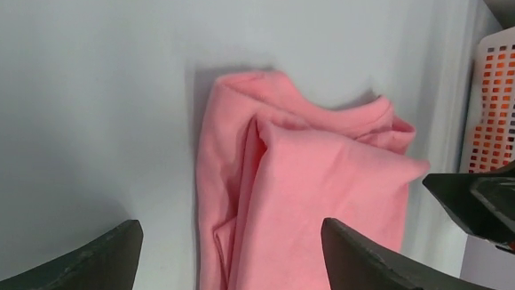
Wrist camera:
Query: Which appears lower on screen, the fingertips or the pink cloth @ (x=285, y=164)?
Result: the fingertips
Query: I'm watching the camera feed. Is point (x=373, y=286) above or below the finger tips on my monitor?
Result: below
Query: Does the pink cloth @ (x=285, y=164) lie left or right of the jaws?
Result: right
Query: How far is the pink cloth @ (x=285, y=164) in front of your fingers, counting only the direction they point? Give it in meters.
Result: 0.040 m
